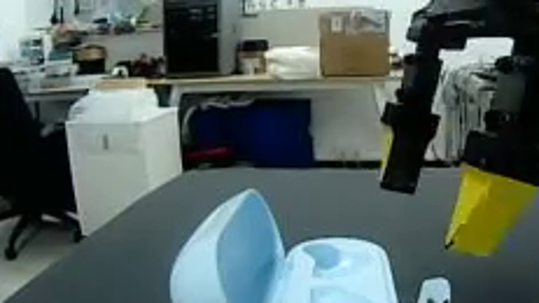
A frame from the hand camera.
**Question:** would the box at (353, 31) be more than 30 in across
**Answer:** Nope

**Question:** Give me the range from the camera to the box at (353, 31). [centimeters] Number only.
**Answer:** 241.5

